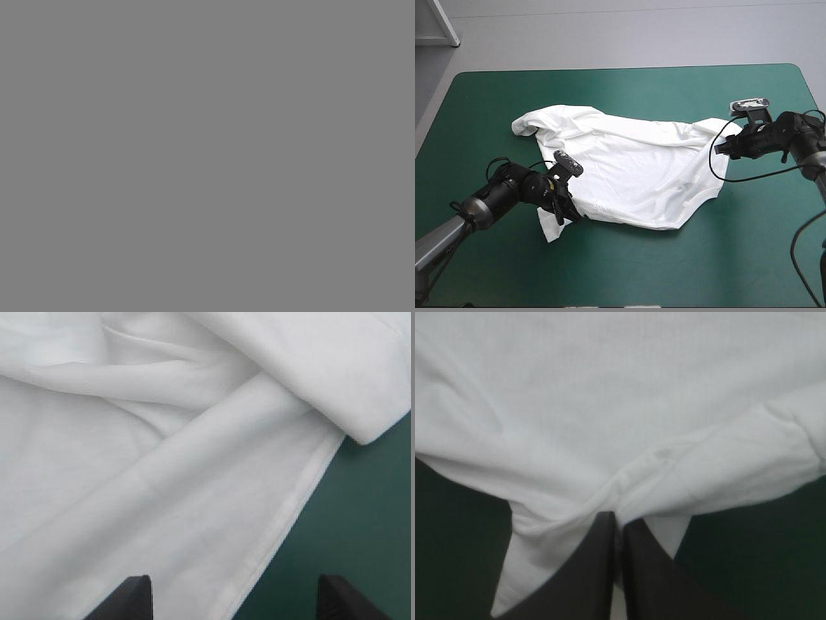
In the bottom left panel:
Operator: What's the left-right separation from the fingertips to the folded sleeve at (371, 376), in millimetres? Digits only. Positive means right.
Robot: 68
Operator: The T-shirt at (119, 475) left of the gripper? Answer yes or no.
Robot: Yes.
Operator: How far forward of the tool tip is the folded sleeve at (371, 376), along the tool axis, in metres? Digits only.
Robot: 0.117
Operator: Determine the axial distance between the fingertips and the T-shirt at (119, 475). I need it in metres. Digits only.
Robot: 0.123
